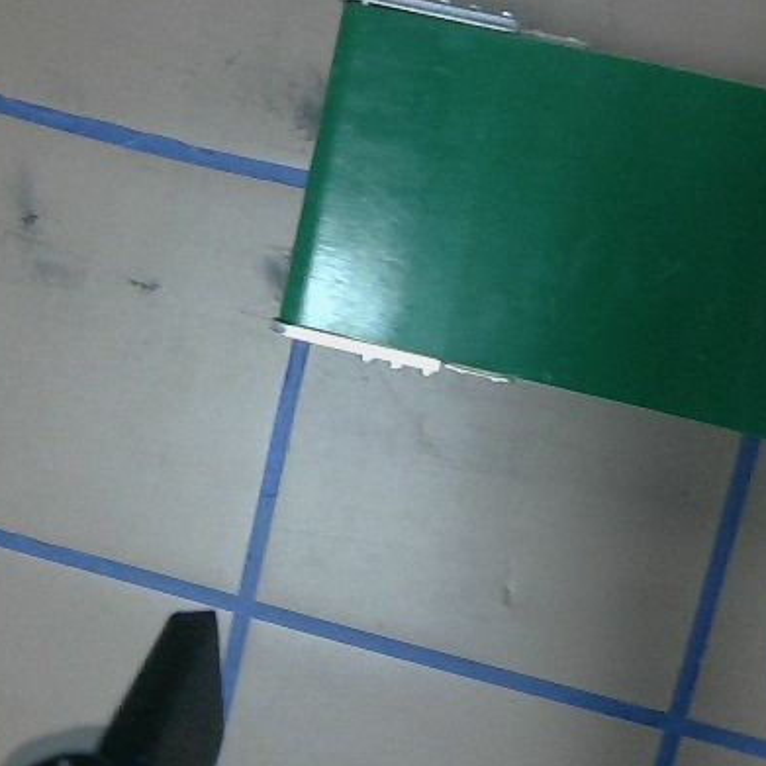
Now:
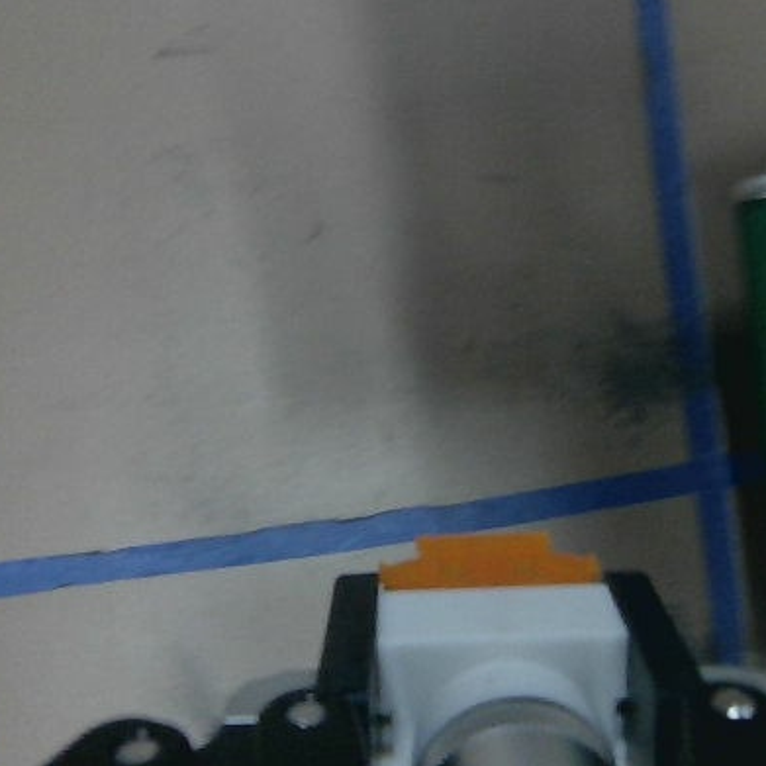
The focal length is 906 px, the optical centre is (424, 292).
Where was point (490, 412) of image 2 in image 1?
[200, 108]
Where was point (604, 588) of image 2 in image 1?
on the gripper
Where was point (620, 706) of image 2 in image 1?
on the gripper
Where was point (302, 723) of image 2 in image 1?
on the gripper
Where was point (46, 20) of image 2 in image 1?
out of view
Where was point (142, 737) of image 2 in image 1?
on the gripper
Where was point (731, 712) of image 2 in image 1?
on the gripper
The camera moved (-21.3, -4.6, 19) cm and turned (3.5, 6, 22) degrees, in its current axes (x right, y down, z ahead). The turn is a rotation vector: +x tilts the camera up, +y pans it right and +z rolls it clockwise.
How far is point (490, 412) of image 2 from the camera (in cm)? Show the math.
Match in image 1: (200, 108)
Lens distortion: small
Without the rotation = (200, 108) rotated by (-3.5, -6, -22) degrees = (56, 276)
Disparity in x = 56 - 490 = -434 px
Pixels from centre = 56 - 424 = -368 px
Depth = (focal length · move right - pixels from centre · move ahead) / disparity = (906 · (-21.3) - (-368) · 19) / (-434) = (-19297.8 - (-6992)) / (-434) = -12305.8 / (-434) = 28.4 cm
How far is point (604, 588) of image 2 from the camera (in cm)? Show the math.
Match in image 1: it moves with the camera, so can't triangulate
Depth ≈ 14.0 cm
